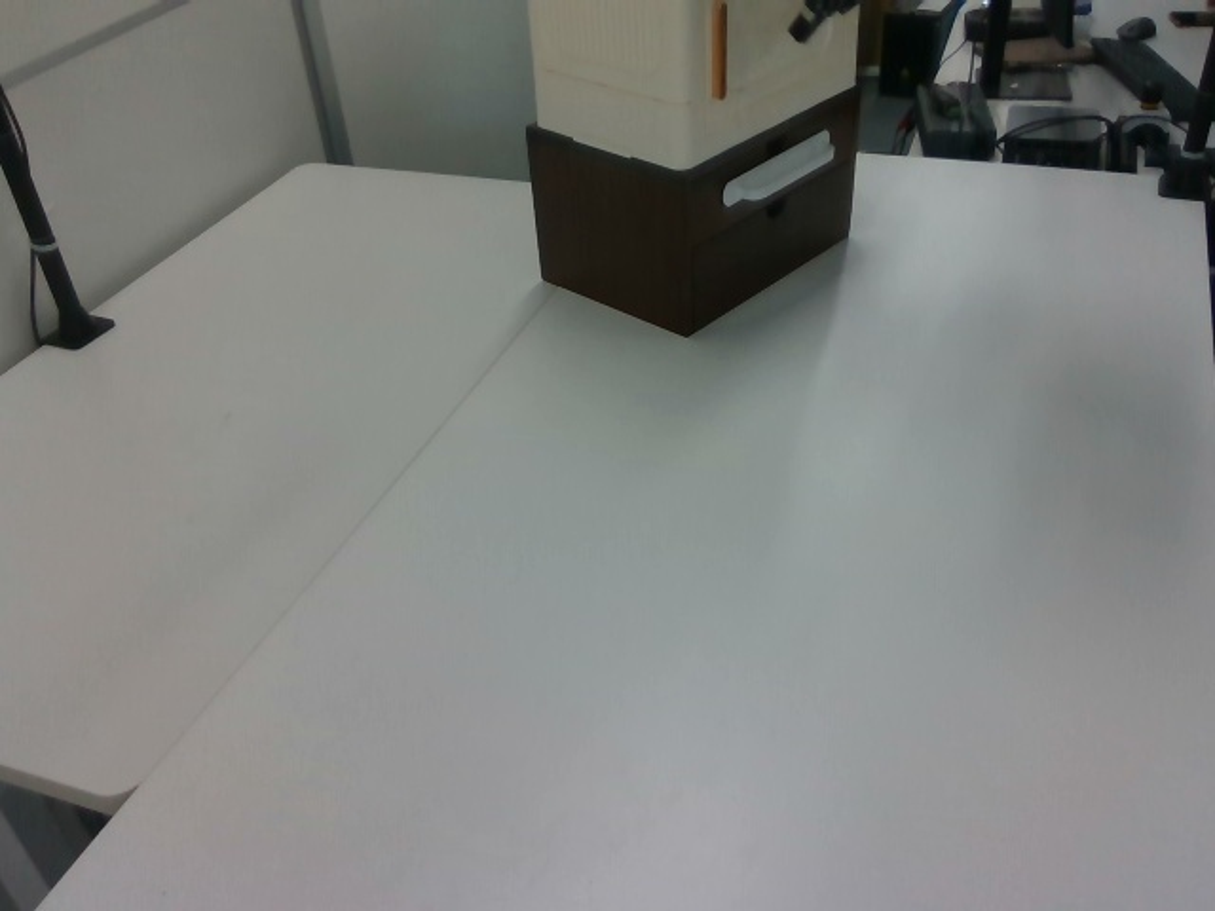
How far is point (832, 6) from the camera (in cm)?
124.4
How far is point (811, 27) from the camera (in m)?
1.26
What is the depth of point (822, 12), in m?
1.24
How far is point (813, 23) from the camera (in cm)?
125.2
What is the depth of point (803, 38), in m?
1.27
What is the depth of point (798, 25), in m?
1.26
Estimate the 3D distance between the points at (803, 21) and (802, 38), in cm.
2.0
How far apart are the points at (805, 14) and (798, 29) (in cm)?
1.7
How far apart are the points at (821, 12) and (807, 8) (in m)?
0.02
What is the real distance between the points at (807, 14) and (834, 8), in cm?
2.9
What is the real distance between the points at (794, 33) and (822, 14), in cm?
3.9
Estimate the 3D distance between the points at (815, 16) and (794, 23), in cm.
2.4
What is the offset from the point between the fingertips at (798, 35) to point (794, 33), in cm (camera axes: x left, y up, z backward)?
0.5, 0.0, 0.6
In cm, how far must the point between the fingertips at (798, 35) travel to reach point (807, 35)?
1.2
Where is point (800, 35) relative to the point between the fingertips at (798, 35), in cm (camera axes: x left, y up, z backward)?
0.0, -0.4, 1.1
